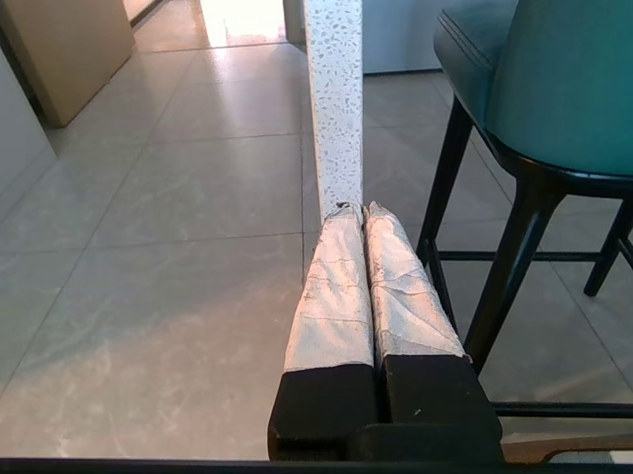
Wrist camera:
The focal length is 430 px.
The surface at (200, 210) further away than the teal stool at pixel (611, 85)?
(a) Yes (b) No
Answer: (a)
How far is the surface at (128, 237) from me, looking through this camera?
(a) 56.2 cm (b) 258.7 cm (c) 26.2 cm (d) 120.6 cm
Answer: (d)
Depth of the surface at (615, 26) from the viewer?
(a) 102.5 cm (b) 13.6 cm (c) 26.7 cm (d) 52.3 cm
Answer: (c)
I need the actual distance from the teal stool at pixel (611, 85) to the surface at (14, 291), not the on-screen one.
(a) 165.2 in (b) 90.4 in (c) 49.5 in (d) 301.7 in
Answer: (c)
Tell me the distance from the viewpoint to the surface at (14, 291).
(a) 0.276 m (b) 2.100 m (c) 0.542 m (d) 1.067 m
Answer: (d)
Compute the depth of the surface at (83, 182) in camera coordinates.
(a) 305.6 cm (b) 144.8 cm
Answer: (b)
